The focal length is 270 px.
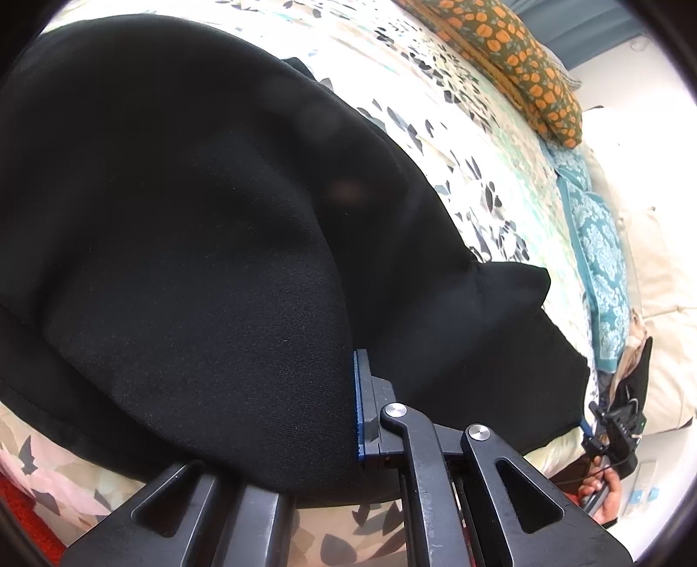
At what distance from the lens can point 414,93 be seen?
27.6 cm

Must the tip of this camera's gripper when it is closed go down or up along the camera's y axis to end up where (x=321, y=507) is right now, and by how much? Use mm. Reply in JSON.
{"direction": "down", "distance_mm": 80}

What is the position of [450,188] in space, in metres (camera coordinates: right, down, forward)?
(0.107, -0.102, 0.245)

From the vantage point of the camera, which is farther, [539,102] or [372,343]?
[539,102]

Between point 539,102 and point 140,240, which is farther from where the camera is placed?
point 539,102

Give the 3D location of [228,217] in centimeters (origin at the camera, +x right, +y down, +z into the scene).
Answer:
(-4.8, -2.9, 10.1)

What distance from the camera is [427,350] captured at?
142 mm

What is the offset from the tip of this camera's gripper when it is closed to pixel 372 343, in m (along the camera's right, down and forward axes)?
(0.015, -0.006, 0.011)

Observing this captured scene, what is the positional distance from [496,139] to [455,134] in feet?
0.803

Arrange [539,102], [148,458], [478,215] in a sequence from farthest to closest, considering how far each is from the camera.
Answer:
[539,102], [478,215], [148,458]

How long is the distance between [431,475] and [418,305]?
111 millimetres

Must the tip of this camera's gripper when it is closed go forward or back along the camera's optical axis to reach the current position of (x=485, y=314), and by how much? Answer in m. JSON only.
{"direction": "forward", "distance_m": 0.029}

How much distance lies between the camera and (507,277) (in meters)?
0.174

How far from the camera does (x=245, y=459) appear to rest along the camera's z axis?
5.5cm

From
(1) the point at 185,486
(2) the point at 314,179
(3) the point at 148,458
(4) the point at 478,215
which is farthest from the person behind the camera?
(4) the point at 478,215

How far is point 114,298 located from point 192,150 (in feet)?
0.236

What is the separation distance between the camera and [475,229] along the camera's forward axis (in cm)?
25.0

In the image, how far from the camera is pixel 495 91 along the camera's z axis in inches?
24.31

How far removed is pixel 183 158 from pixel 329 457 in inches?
5.05

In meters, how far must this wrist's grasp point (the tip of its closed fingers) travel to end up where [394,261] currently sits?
0.059

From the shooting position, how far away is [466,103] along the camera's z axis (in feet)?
1.351

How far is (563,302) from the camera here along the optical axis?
39.2cm

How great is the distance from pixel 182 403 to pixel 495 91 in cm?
104.5

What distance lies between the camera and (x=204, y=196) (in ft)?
0.321

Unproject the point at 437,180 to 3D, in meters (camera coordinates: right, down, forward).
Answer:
(0.089, -0.104, 0.235)

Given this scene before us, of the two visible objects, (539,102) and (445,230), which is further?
(539,102)

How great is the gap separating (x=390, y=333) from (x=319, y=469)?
0.303 feet
